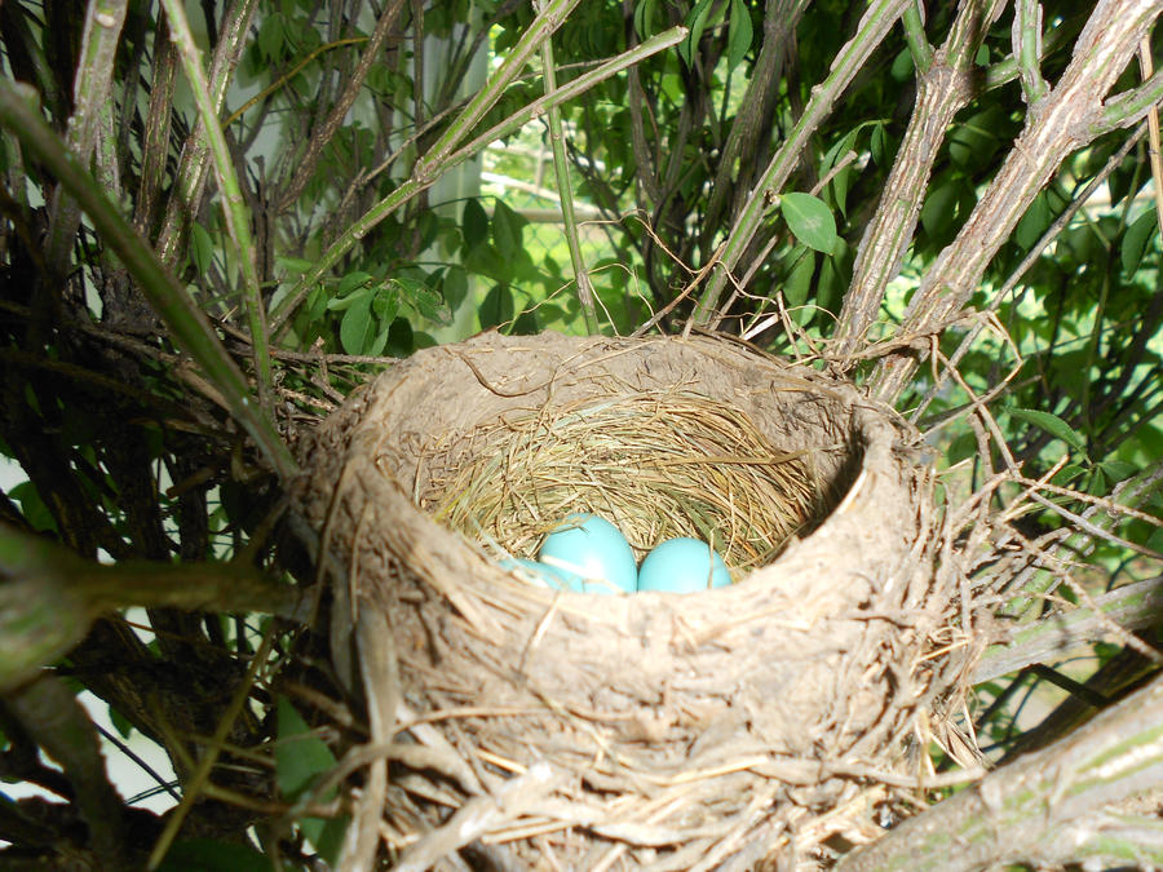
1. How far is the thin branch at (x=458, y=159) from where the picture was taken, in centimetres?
27.8
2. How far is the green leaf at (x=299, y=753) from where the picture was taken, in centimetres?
20.5
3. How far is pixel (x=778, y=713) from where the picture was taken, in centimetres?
23.2
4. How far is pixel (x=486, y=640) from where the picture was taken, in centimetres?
22.7
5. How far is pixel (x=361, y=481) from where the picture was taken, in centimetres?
24.9
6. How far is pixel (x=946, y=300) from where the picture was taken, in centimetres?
29.9
